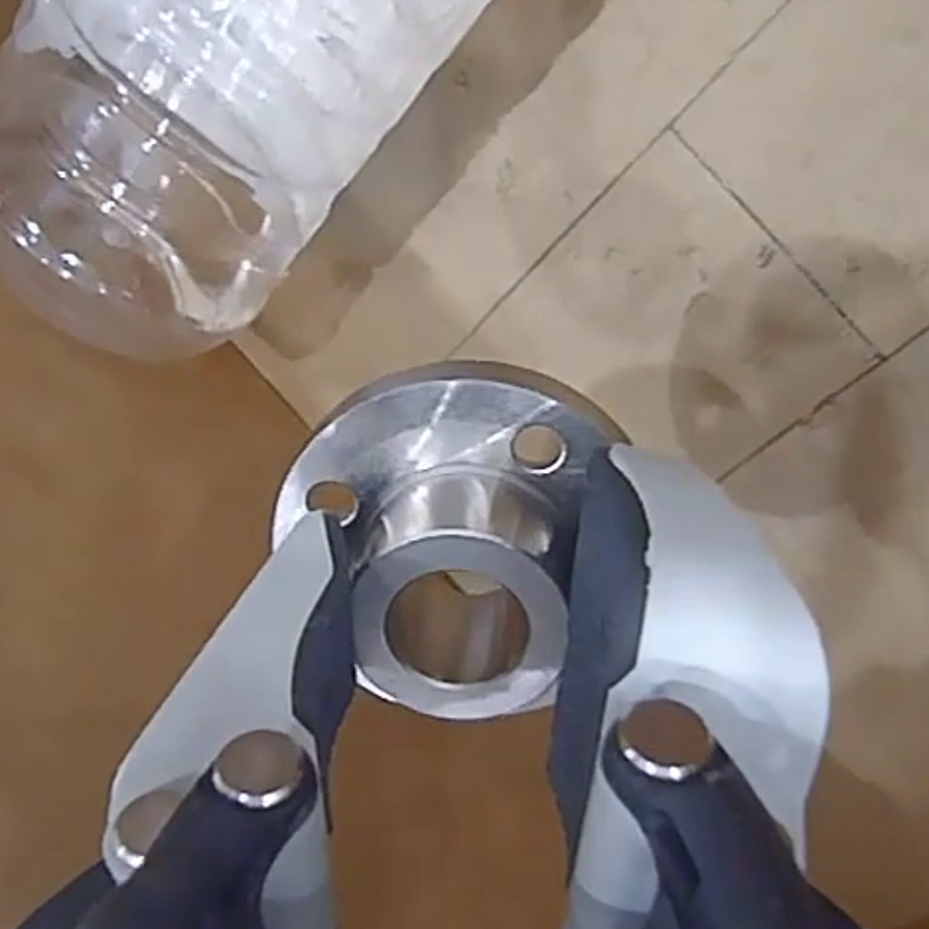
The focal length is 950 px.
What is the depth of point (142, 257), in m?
0.187
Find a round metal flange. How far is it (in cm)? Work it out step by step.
Location: (458, 466)
Edge pixels: (388, 699), (479, 364)
Size in pixels = √((479 - 388)² + (699 - 364)²) = 347 px
True size ≈ 4.6 cm
Depth = focal length · true size / size in pixels = 950 · 4.6 / 347 = 12.6 cm
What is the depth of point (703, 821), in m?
0.075
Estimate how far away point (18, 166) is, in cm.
18.2
